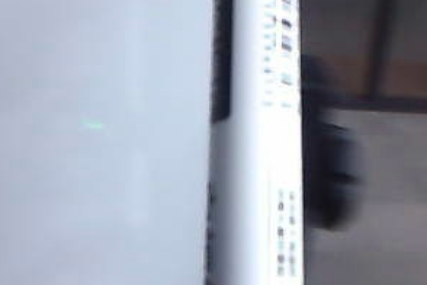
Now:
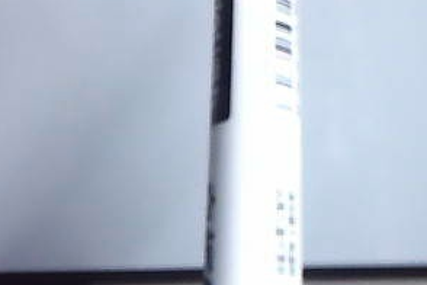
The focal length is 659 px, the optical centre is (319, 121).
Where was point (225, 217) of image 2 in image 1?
moved
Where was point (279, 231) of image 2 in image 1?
moved
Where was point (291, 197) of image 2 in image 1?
moved
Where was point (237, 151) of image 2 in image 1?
moved
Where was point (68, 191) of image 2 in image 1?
out of view
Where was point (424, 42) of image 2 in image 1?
out of view
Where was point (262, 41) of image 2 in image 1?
moved
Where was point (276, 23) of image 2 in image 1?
moved
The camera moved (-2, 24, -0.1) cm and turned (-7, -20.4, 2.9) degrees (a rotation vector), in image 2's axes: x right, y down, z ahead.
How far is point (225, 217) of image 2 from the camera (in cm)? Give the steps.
In image 1: it moved, so can't triangulate
Depth by eye ≈ 9.7 cm
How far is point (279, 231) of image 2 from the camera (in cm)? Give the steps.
In image 1: it moved, so can't triangulate
Depth by eye ≈ 9.7 cm
